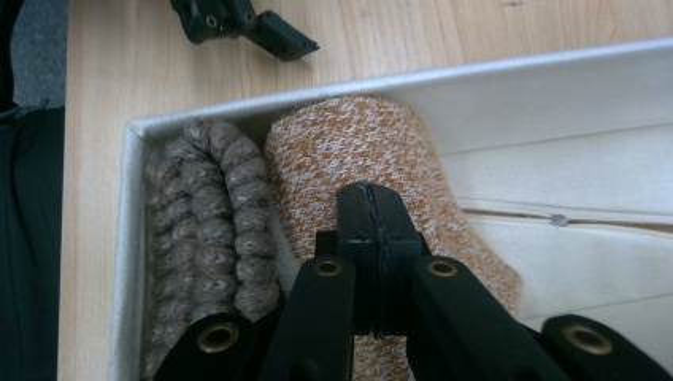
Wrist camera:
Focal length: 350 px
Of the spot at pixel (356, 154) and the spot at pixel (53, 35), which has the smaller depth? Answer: spot at pixel (356, 154)
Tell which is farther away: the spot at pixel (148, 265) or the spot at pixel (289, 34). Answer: spot at pixel (289, 34)
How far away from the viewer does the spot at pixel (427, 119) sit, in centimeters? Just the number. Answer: 14.9
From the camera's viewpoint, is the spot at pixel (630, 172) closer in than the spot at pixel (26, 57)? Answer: Yes.
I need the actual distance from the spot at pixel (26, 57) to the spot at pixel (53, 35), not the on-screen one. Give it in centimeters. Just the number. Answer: 9.1
